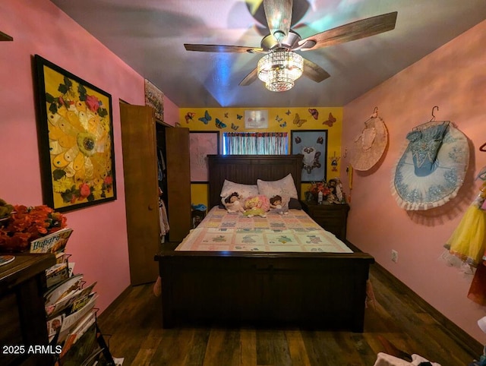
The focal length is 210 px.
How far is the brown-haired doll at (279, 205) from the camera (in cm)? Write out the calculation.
Edge pixels: (279, 194), (279, 214)
Real size ≈ 27.8 cm
Apparent size = 214 - 194 = 20 px
Distance = focal length × real size / apparent size = 210 × 27.8 / 20 = 291.9 cm
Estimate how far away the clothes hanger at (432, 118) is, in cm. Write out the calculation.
Edge pixels: (412, 129), (449, 122)
Real size ≈ 33.8 cm
Apparent size = √((449 - 412)² + (129 - 122)²) = 38 px
Distance = focal length × real size / apparent size = 210 × 33.8 / 38 = 186.8 cm
